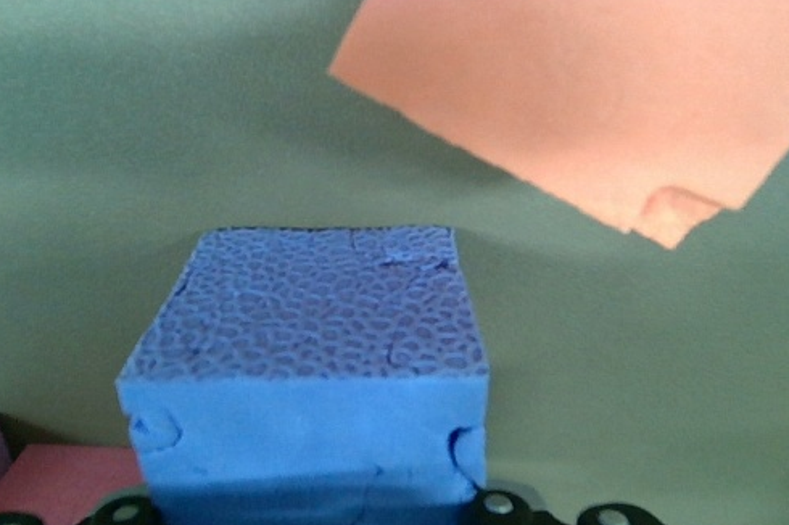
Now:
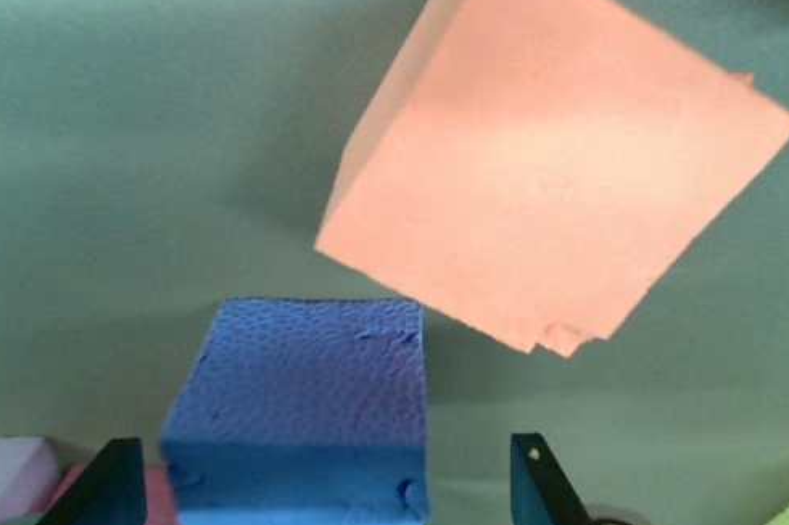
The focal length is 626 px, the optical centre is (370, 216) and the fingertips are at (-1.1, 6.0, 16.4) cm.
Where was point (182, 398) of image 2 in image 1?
[151, 334]
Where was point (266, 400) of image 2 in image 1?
[263, 332]
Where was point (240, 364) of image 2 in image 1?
[228, 295]
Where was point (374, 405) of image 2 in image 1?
[409, 334]
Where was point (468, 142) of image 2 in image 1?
out of view
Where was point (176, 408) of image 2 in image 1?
[143, 345]
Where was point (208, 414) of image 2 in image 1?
[186, 350]
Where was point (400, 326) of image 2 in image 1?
[429, 251]
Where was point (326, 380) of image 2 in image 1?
[341, 310]
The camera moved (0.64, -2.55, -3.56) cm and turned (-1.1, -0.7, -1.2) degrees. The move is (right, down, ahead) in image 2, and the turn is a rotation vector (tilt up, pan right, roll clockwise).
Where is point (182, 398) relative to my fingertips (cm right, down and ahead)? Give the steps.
Match in image 1: (151, 334)
Lens distortion: small
Without the rotation = (151, 334) rotated by (1.1, 0.7, 1.2) degrees = (158, 317)
Disparity in y = 317 - 398 = -81 px
Pixels from centre = 317 - 216 = 101 px
Depth = (focal length × move down - pixels from centre × move ahead) / disparity = (626 × (-2.55) - 101 × (-3.56)) / (-81) = (-1596.3 - (-359.56)) / (-81) = -1236.74 / (-81) = 15.3 cm
Right of the camera = (x - centre x) × depth / focal length = (182 - 370) × 15.3 / 626 = -4.6 cm
Down from the camera = (y - centre y) × depth / focal length = (398 - 216) × 15.3 / 626 = 4.4 cm
From the fingertips = (right, down, depth) - fingertips = (-4.6, 4.4, 15.3) - (-1.1, 6.0, 16.4) = (-3.5, -1.6, -1.1) cm
Would the fingertips close on that exact spot? maybe
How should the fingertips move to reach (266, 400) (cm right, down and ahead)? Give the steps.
Match in image 1: (263, 332)
Lens distortion: small
Without the rotation = (263, 332) rotated by (1.1, 0.7, 1.2) degrees = (269, 317)
Disparity in y = 317 - 400 = -83 px
Pixels from centre = 317 - 216 = 101 px
Depth = (focal length × move down - pixels from centre × move ahead) / disparity = (626 × (-2.55) - 101 × (-3.56)) / (-83) = (-1596.3 - (-359.56)) / (-83) = -1236.74 / (-83) = 14.9 cm
Right of the camera = (x - centre x) × depth / focal length = (266 - 370) × 14.9 / 626 = -2.5 cm
Down from the camera = (y - centre y) × depth / focal length = (400 - 216) × 14.9 / 626 = 4.4 cm
From the fingertips = (right, down, depth) - fingertips = (-2.5, 4.4, 14.9) - (-1.1, 6.0, 16.4) = (-1.4, -1.6, -1.5) cm
Would the fingertips close on that exact spot? maybe
